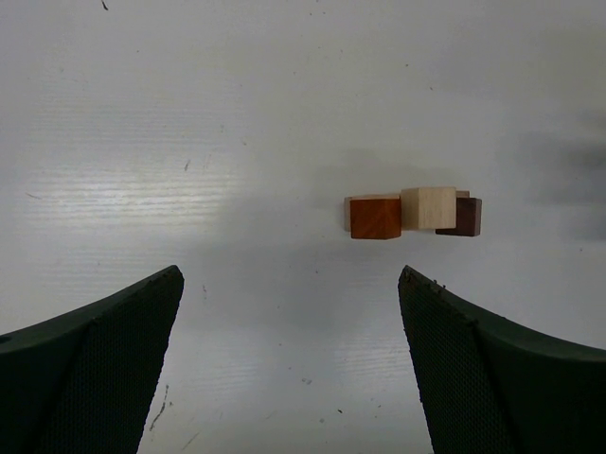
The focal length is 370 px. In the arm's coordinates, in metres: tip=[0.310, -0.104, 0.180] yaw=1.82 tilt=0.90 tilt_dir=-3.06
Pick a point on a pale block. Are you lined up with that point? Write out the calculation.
Pale block: pixel (428, 207)
Spot straight below the gripper: (254, 248)
Gap right in the picture ~ 0.116 m
Gap up in the picture ~ 0.032 m
Picture right, in the arm's axes = (cos(yaw), sin(yaw)) = (cos(1.82), sin(1.82)) = (-0.247, 0.969)
Picture up, in the arm's axes = (-sin(yaw), cos(yaw)) = (-0.969, -0.247)
Move = gap right * picture right + gap up * picture up = 0.116 * (-0.247, 0.969) + 0.032 * (-0.969, -0.247) = (-0.060, 0.105) m
Target = tip + move = (0.310, -0.104) + (-0.060, 0.105) = (0.250, 0.001) m
Length of the move = sqrt((-0.060)**2 + 0.105**2) = 0.121 m
Lined up (within 0.02 m)? 0.121 >= 0.02, so no
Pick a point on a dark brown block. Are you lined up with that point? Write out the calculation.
Dark brown block: pixel (468, 207)
Spot straight below the gripper: (254, 248)
Gap right in the picture ~ 0.156 m
Gap up in the picture ~ 0.035 m
Picture right, in the arm's axes = (cos(yaw), sin(yaw)) = (cos(1.82), sin(1.82)) = (-0.247, 0.969)
Picture up, in the arm's axes = (-sin(yaw), cos(yaw)) = (-0.969, -0.247)
Move = gap right * picture right + gap up * picture up = 0.156 * (-0.247, 0.969) + 0.035 * (-0.969, -0.247) = (-0.072, 0.143) m
Target = tip + move = (0.310, -0.104) + (-0.072, 0.143) = (0.238, 0.039) m
Length of the move = sqrt((-0.072)**2 + 0.143**2) = 0.160 m
Lined up (within 0.02 m)? 0.160 >= 0.02, so no
